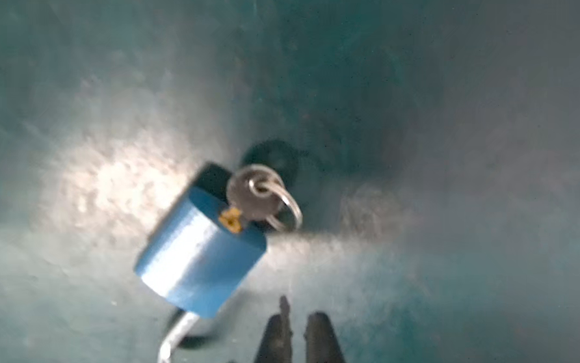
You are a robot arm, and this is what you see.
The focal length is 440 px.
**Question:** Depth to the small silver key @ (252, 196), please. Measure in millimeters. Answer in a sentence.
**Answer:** The small silver key @ (252, 196) sits about 113 millimetres away.

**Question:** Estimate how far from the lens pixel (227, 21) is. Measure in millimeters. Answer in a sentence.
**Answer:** Pixel (227, 21) sits about 101 millimetres away.

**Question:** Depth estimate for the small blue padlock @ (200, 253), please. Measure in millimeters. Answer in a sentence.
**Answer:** It's roughly 114 millimetres from the lens.

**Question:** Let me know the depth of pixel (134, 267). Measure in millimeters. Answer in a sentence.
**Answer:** The camera is 119 millimetres from pixel (134, 267).

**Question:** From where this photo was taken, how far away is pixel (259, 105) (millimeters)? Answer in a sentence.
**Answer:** That's 109 millimetres.

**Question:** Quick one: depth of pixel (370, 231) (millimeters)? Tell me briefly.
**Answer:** 124 millimetres from the camera.

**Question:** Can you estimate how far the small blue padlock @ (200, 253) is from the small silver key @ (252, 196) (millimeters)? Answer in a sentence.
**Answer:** That's roughly 18 millimetres.

